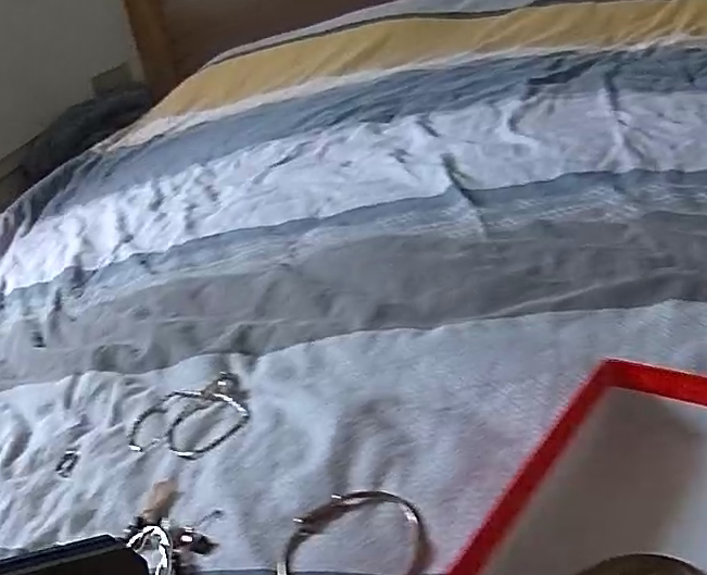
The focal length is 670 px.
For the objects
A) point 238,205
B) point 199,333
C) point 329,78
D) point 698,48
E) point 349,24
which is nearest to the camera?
point 199,333

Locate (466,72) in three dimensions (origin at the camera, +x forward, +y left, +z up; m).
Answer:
(1.131, -0.173, 0.382)

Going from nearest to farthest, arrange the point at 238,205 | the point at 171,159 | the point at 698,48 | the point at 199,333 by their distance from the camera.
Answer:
the point at 199,333, the point at 238,205, the point at 698,48, the point at 171,159

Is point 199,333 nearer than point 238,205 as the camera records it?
Yes

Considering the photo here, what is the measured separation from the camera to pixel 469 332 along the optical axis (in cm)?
40.3

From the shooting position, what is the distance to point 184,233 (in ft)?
2.62

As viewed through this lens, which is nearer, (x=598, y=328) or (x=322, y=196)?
(x=598, y=328)

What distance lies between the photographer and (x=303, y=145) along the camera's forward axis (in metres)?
0.97

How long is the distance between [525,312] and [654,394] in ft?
0.44

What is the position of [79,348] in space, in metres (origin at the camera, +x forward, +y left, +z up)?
(0.600, 0.263, -0.041)

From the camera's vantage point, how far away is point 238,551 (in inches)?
12.38

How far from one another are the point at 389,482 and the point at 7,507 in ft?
0.99

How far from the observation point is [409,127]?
0.90 m

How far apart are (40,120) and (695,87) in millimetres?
2091

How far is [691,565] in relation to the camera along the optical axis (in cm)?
21.2

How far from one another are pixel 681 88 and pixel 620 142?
0.27 metres

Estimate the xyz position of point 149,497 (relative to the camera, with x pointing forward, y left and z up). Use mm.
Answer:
(380, 129, -116)

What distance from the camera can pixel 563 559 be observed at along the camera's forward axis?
245 mm

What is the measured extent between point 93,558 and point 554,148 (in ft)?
2.04

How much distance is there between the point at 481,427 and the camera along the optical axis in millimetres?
329

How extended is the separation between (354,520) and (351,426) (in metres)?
0.07

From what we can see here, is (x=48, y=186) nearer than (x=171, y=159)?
No

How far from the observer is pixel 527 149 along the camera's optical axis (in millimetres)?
696
